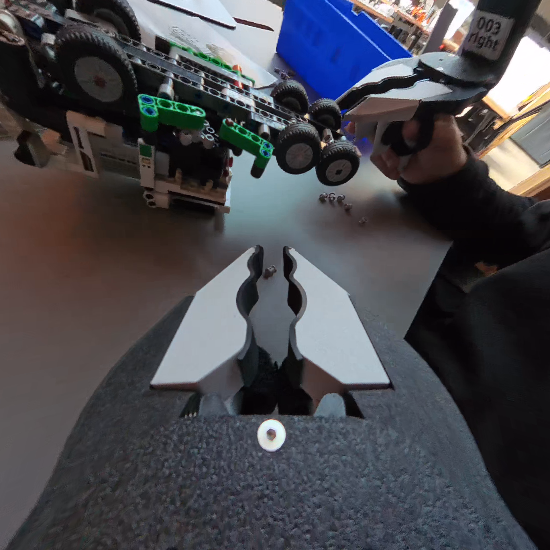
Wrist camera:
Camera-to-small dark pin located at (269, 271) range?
194 millimeters

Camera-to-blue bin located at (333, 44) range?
385 millimeters

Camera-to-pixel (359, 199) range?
321 millimeters

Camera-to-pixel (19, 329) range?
119 millimeters

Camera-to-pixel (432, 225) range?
376 millimeters

